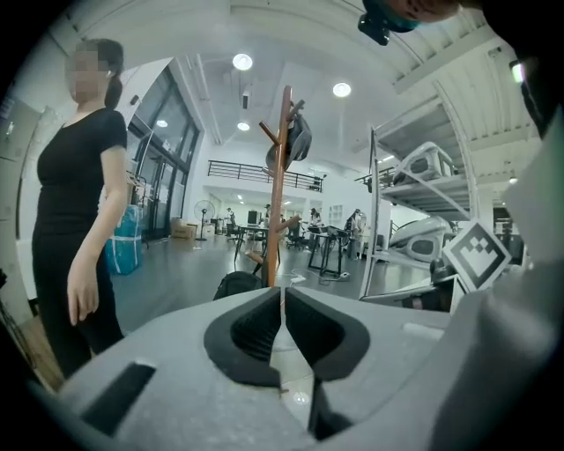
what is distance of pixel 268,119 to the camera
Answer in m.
4.4 meters
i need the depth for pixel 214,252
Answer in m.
3.1 meters
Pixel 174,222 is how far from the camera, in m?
3.7 meters
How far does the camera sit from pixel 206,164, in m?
5.2 meters
